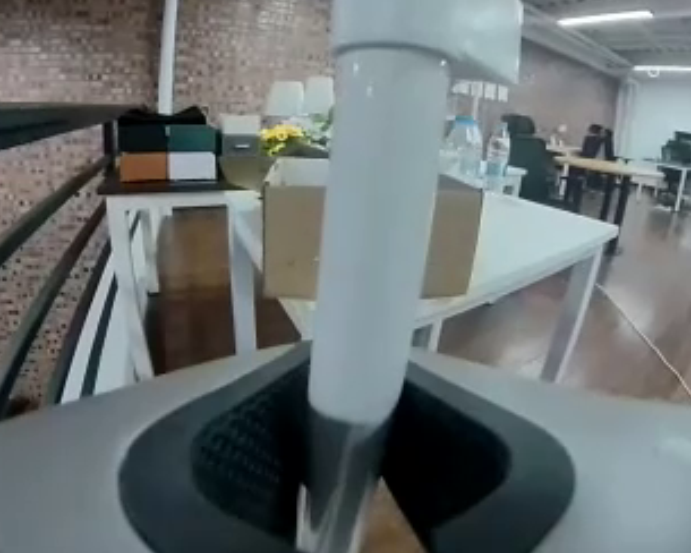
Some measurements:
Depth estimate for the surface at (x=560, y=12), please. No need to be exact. 3.0 m
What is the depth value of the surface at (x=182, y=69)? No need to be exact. 2.1 m
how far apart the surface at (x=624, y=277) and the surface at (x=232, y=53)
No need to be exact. 3.4 m
